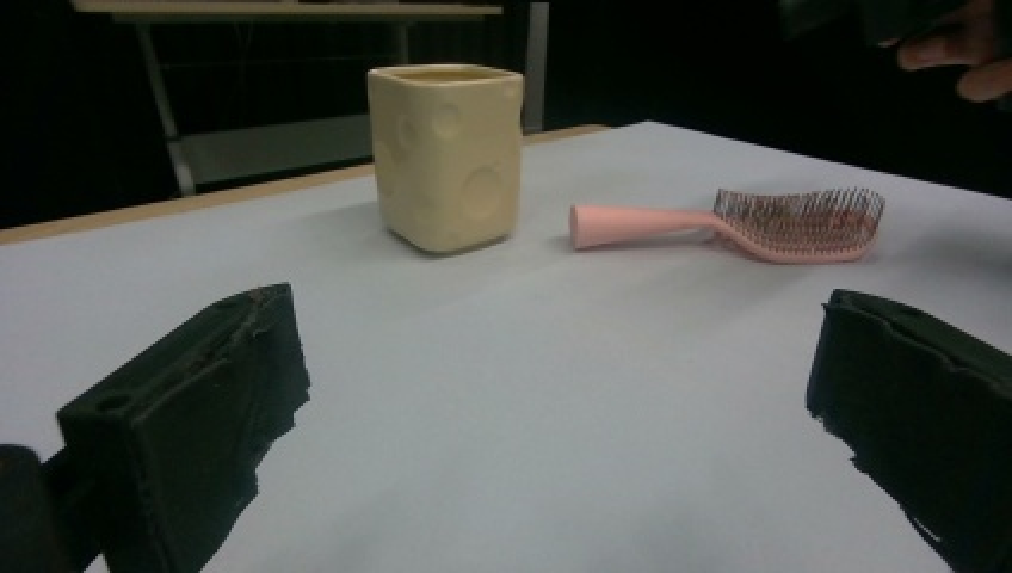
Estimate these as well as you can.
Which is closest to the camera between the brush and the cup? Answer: cup
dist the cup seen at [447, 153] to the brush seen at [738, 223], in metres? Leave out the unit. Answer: 0.209
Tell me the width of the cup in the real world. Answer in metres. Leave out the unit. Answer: 0.099
